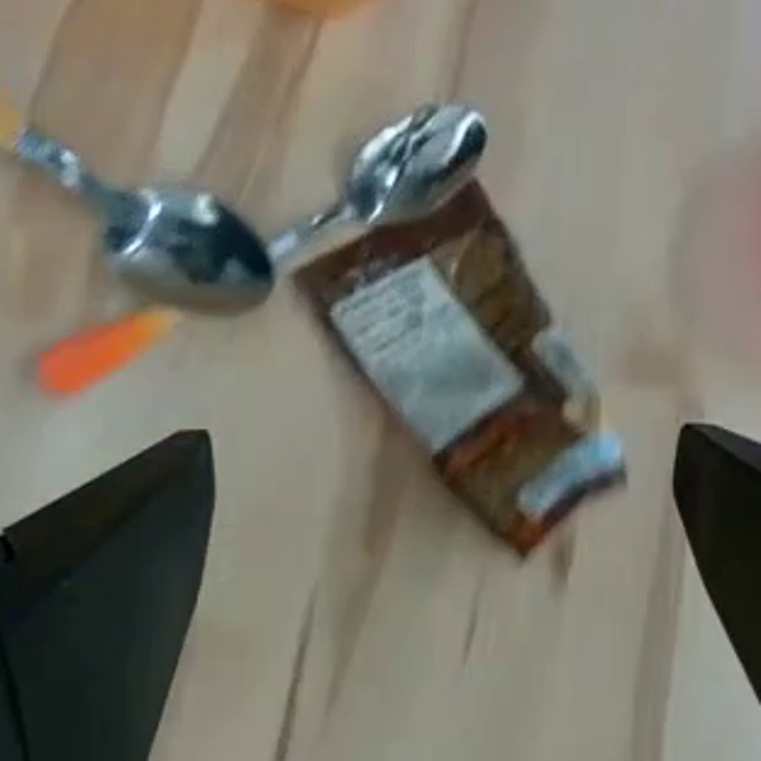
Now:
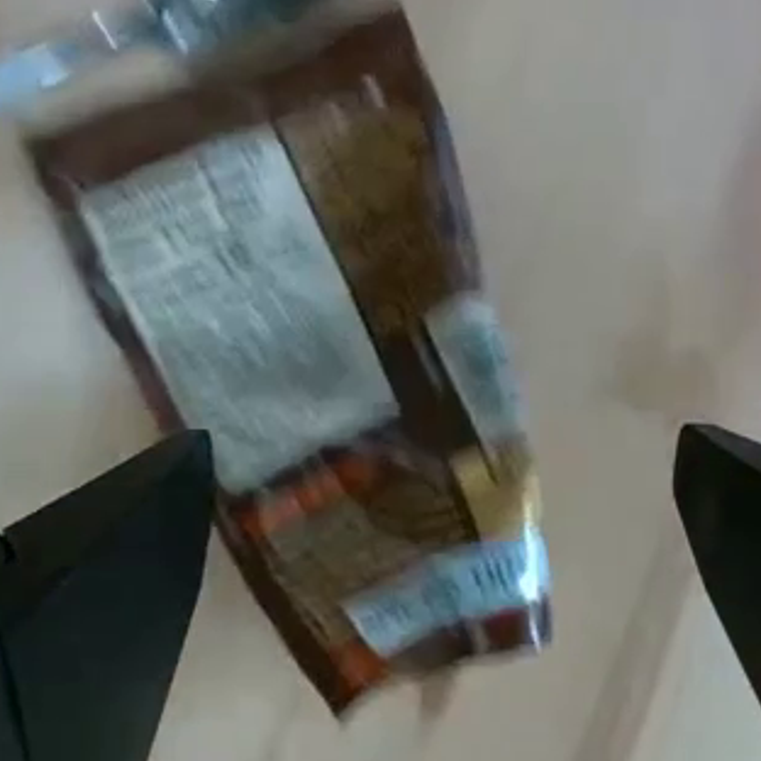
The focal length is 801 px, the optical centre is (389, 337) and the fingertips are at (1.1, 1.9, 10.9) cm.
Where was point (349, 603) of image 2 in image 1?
[516, 492]
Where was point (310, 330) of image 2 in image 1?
[465, 355]
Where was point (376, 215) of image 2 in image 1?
[489, 290]
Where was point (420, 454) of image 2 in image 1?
[542, 406]
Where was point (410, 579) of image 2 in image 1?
[549, 469]
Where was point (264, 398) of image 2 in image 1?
[444, 395]
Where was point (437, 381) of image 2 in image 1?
[539, 370]
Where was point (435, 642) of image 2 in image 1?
[568, 497]
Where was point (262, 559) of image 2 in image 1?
[461, 484]
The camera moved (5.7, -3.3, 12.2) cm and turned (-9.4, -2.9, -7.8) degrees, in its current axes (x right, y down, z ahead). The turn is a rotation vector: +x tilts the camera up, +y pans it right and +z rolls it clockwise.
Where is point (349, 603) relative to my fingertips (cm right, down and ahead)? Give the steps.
Same point in image 1: (516, 492)
Lens distortion: small
Corrected for the turn = (516, 492) rotated by (9.4, 2.9, 7.8) degrees = (542, 378)
Parallax in y = 378 − 603 = -225 px
Pixels from centre = 378 − 337 = 41 px
Depth = (focal length × move down − pixels from centre × move ahead) / parallax = (801 × (-3.3) − 41 × 12.2) / (-225) = (-2643.3 − 500.2) / (-225) = -3143.5 / (-225) = 14.0 cm
Right of the camera = (x − centre x) × depth / focal length = (349 − 389) × 14.0 / 801 = -0.7 cm
Down from the camera = (y − centre y) × depth / focal length = (603 − 337) × 14.0 / 801 = 4.6 cm
Offset = (right, down, depth) − fingertips = (-0.7, 4.6, 14.0) − (1.1, 1.9, 10.9) = (-1.8, 2.7, 3.1) cm
Would the fingertips close on that exact spot? no
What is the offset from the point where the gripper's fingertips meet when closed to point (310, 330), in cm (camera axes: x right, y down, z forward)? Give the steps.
Same point in image 1: (465, 355)
Lens distortion: small
Corrected for the turn = (465, 355) rotated by (9.4, 2.9, 7.8) degrees = (513, 236)
Parallax in x = 513 − 310 = 203 px
Pixels from centre = 513 − 389 = 124 px
Depth = (focal length × move right − pixels from centre × move ahead) / parallax = (801 × 5.7 − 124 × 12.2) / 203 = (4565.7 − 1512.8) / 203 = 3052.9 / 203 = 15.0 cm
Right of the camera = (x − centre x) × depth / focal length = (310 − 389) × 15.0 / 801 = -1.5 cm
Down from the camera = (y − centre y) × depth / focal length = (330 − 337) × 15.0 / 801 = -0.1 cm
Offset = (right, down, depth) − fingertips = (-1.5, -0.1, 15.0) − (1.1, 1.9, 10.9) = (-2.6, -2.0, 4.1) cm
Would the fingertips close on that exact spot? no
